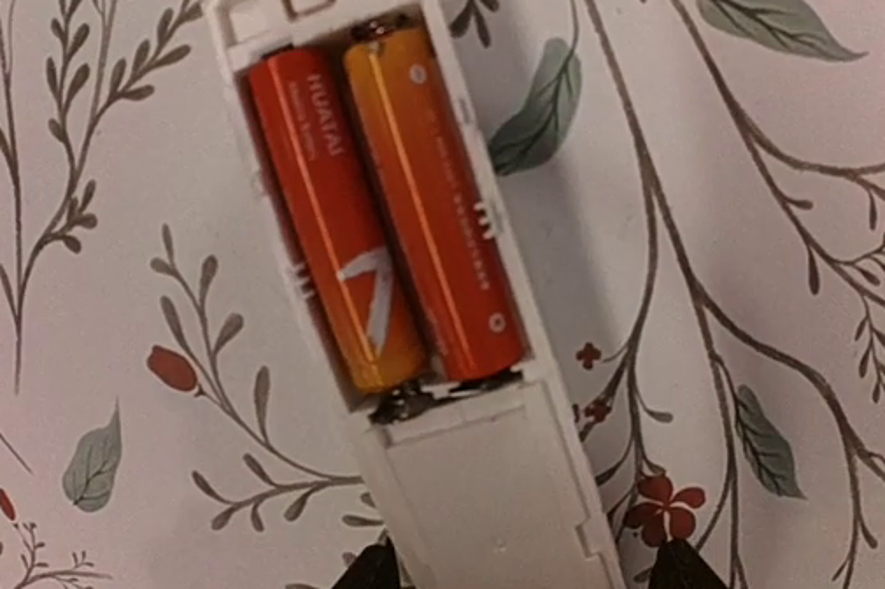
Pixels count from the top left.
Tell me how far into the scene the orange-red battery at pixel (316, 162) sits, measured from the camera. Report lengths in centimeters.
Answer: About 6.7 cm.
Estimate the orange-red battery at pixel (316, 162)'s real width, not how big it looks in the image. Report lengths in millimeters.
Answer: About 10 mm.
